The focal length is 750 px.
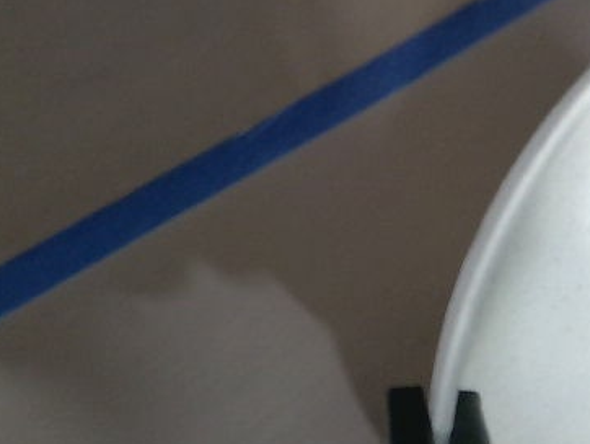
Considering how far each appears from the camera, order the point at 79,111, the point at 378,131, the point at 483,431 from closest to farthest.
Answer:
the point at 483,431
the point at 79,111
the point at 378,131

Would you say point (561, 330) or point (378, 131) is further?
point (378, 131)

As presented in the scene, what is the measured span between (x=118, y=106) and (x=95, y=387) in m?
0.07

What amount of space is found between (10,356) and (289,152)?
79mm

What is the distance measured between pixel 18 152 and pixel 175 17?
0.150 feet

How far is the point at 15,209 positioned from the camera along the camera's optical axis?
0.17 metres

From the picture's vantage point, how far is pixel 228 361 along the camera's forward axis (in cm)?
19.5

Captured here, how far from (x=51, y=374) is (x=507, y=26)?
0.15m

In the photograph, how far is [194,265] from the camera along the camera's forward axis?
0.19 m

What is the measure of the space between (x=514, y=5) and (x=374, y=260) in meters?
0.08

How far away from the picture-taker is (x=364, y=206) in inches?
7.87

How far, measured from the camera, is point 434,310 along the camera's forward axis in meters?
0.21

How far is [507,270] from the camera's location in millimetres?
159

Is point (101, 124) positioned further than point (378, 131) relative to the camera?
No

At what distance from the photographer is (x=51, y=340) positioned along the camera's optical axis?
180 millimetres

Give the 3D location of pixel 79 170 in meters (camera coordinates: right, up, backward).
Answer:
(-0.048, 0.012, -0.174)

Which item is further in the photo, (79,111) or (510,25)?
(510,25)

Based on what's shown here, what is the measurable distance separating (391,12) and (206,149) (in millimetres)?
60

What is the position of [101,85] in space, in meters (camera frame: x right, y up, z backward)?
(-0.043, 0.031, -0.172)

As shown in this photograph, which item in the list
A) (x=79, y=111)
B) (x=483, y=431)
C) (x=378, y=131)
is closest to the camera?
(x=483, y=431)

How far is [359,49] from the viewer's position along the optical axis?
191 mm

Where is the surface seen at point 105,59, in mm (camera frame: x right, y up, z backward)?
(-42, 36, -171)

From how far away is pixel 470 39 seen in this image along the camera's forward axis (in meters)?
0.20
